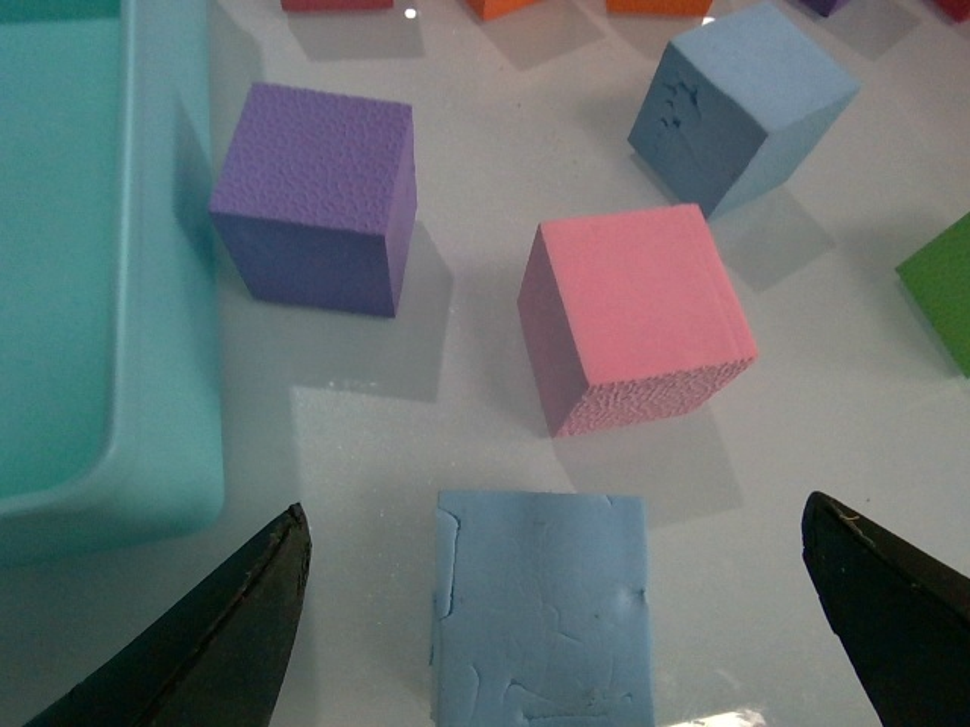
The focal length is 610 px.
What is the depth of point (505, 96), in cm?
31.5
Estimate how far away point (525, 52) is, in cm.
32.9
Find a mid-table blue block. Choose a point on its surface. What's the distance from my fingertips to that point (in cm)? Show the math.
Where the fingertips would meet: at (538, 500), depth ≈ 10.2 cm
Mid-table blue block: at (540, 594), depth ≈ 15.8 cm
Forward = object depth - fingertip depth = 15.8 - 10.2 = 5.6 cm
Right of the fingertips ≈ 0.6 cm
Down from the fingertips ≈ 3.7 cm
Straight-line distance = √(forward² + right² + down²) = √(5.6² + 0.6² + 3.7²) = 6.7 cm
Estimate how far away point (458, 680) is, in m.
0.149
